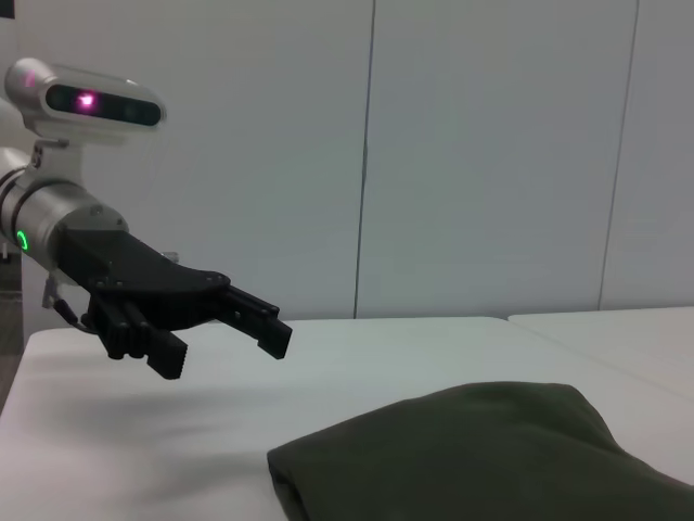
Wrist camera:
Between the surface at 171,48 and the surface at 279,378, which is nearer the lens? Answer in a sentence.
For the surface at 279,378 versus the surface at 171,48, closer to the camera is the surface at 279,378.
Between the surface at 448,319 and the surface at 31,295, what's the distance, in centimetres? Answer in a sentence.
Measured point to point, the surface at 448,319 and the surface at 31,295 are 51 centimeters apart.
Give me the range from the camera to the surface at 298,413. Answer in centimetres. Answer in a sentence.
Relative to the camera, the surface at 298,413 sits at a depth of 53 centimeters.
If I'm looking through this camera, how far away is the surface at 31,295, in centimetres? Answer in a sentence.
The surface at 31,295 lies at roughly 75 centimeters from the camera.
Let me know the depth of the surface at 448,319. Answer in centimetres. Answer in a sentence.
Relative to the camera, the surface at 448,319 sits at a depth of 88 centimeters.
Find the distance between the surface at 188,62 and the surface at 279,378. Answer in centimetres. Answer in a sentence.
Measured point to point, the surface at 188,62 and the surface at 279,378 are 38 centimeters apart.
